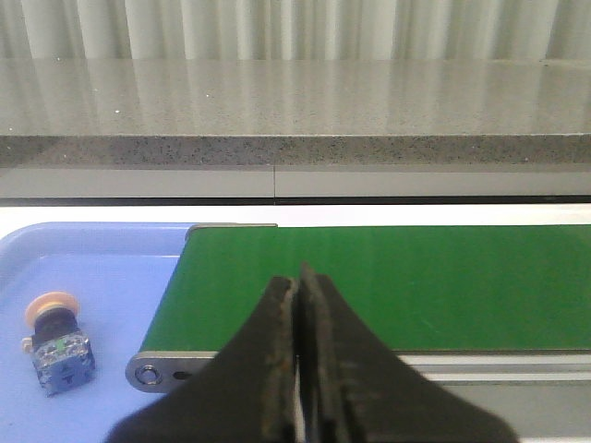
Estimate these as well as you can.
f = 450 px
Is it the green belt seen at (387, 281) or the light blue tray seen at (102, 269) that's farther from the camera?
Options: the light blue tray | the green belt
the light blue tray
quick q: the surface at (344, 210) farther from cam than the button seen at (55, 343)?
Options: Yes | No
Yes
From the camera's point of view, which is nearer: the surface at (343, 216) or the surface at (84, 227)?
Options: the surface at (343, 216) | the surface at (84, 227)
the surface at (84, 227)
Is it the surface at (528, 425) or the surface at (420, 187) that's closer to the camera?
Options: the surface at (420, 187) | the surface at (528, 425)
the surface at (528, 425)
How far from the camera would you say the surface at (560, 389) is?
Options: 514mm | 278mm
278mm
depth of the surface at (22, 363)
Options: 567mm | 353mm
353mm
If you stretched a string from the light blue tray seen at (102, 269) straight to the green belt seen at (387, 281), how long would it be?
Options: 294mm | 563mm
294mm
